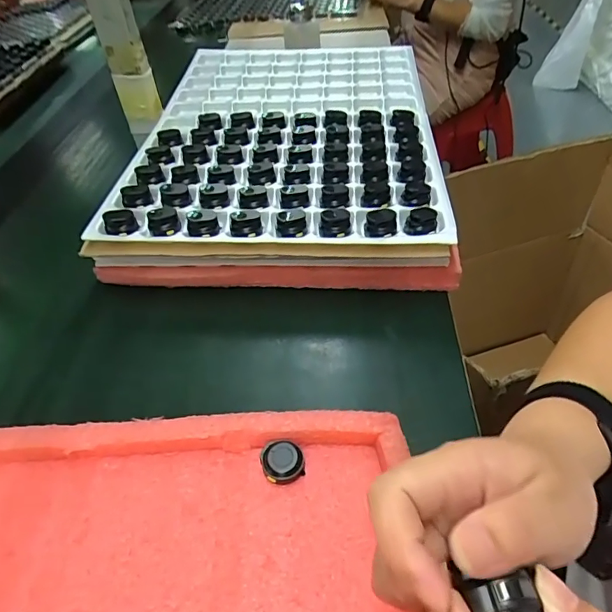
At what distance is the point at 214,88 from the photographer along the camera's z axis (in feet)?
2.308

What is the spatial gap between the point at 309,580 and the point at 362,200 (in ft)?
1.144

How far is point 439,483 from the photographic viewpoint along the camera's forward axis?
0.184 metres

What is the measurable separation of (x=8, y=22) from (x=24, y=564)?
1.685m

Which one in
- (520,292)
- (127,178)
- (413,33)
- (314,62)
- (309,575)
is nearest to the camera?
(309,575)

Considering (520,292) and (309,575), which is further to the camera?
(520,292)

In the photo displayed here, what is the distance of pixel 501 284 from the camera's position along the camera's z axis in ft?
3.441

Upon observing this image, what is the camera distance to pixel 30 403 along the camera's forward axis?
0.416 meters

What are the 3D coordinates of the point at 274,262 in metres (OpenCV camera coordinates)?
(-0.031, -0.042, 0.460)

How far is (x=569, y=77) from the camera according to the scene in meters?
2.224

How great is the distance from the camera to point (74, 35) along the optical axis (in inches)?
46.00

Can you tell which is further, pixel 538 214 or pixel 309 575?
pixel 538 214

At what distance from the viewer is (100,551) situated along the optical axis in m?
0.305

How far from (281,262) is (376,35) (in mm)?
841

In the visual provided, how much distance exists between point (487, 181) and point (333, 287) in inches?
19.29

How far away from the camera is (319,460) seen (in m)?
0.346

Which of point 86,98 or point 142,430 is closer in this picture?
point 142,430

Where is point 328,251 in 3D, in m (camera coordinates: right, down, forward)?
(0.021, -0.051, 0.445)

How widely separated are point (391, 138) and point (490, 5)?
0.747 m

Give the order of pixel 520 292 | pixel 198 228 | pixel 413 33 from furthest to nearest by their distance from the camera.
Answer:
pixel 413 33 > pixel 520 292 > pixel 198 228

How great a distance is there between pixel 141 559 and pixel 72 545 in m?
0.048

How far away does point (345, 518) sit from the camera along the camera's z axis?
315 millimetres

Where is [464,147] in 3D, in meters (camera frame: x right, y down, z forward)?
(0.485, -0.487, 1.460)
